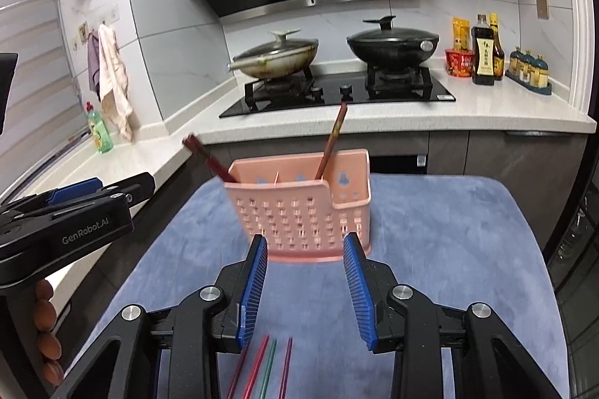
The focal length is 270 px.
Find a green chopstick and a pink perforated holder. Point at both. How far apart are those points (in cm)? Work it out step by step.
Green chopstick: pixel (270, 357), depth: about 26.4 cm
Pink perforated holder: pixel (304, 218), depth: about 34.2 cm
Gap in the image plane: about 16.5 cm
Depth gap = 34.2 - 26.4 = 7.8 cm
Distance = sqrt(gap in the image plane^2 + depth gap^2) = sqrt(16.5^2 + 7.8^2) = 18.3 cm
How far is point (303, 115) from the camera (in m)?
0.748
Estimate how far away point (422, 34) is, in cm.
72.3
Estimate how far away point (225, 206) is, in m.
0.535
